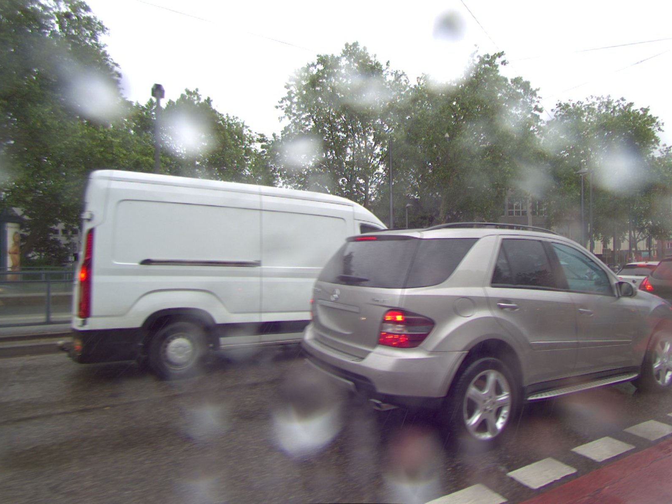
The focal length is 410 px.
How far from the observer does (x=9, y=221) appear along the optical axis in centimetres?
2634

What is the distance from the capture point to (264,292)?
5634 mm

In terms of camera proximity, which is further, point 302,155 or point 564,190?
point 564,190

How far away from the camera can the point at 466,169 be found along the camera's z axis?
34721mm

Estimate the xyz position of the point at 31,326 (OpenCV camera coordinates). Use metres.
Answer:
(-5.12, 1.21, 7.24)

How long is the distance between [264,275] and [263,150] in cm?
161

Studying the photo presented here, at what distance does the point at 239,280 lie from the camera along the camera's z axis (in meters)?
5.46

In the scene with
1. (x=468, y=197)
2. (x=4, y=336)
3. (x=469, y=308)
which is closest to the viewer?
(x=469, y=308)

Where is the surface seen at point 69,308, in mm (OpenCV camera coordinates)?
(-2937, 595, 4721)

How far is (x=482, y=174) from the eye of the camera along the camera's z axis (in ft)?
109

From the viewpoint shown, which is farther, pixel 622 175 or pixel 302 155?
pixel 622 175

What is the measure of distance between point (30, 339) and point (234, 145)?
15.9ft

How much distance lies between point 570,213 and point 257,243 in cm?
5496

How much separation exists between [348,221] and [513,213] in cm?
6253

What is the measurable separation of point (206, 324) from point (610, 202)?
53392 mm

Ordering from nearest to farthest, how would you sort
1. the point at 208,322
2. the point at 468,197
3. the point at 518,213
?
the point at 208,322, the point at 468,197, the point at 518,213

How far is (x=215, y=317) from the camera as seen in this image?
5325mm

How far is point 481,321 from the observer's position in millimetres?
3168

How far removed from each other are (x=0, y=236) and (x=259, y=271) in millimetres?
28015

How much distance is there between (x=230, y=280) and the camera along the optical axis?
538 centimetres

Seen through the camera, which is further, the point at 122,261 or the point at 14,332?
the point at 14,332

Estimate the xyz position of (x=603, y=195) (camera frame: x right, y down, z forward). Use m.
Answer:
(36.32, -7.38, 54.33)

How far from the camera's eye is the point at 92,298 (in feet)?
15.5
